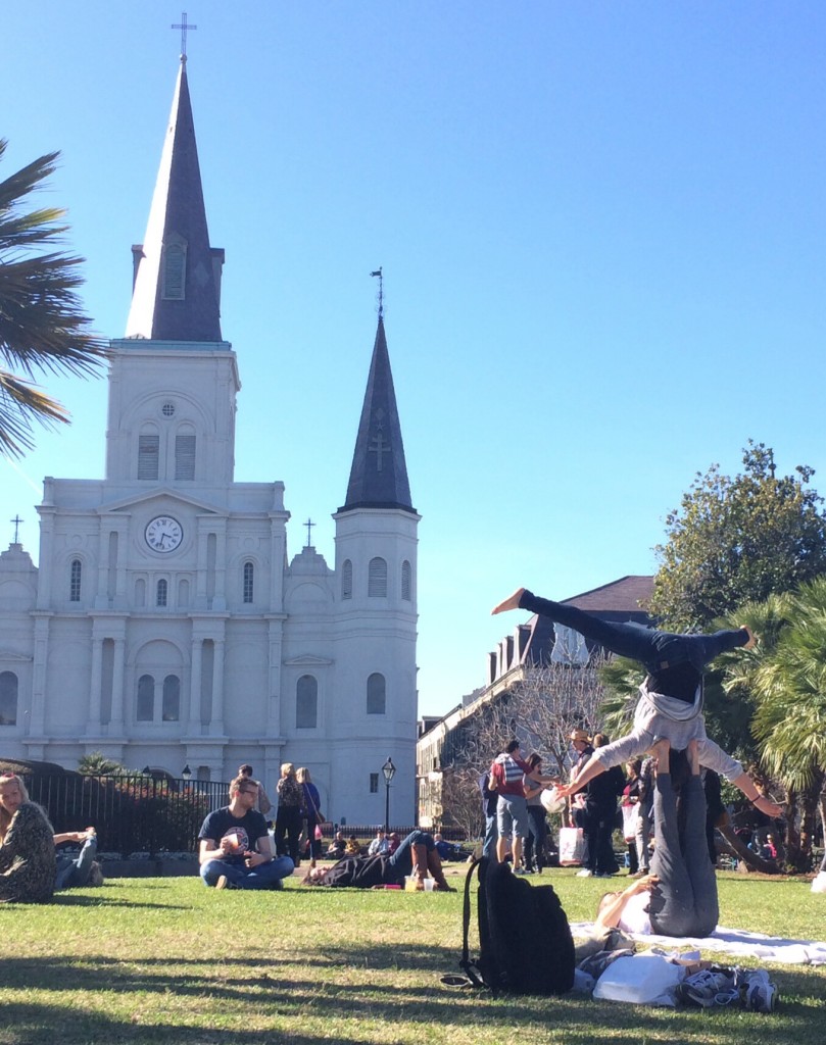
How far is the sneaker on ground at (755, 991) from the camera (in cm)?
626.2
